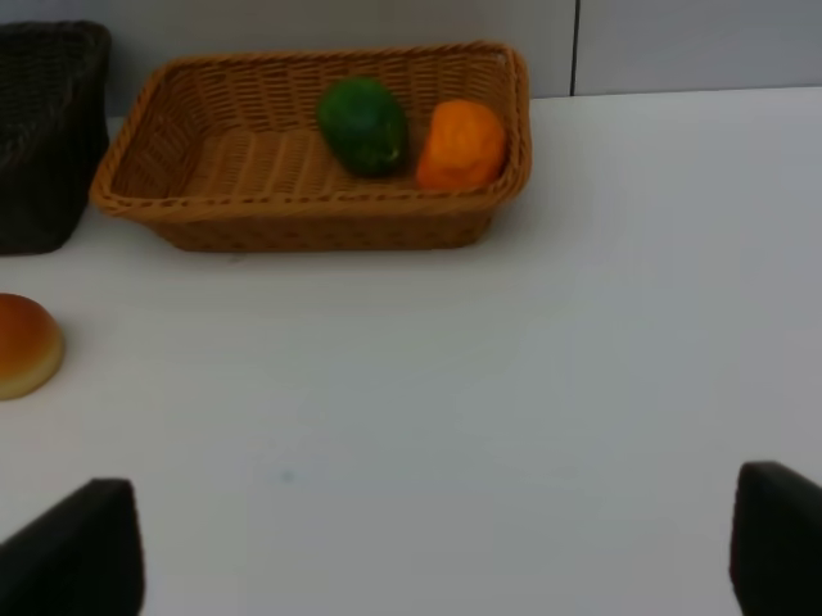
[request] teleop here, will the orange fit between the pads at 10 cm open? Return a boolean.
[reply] true
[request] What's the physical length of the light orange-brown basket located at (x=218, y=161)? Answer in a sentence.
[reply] It measures roughly 29 cm.
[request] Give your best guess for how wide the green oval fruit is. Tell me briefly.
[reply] Maybe 6 cm.
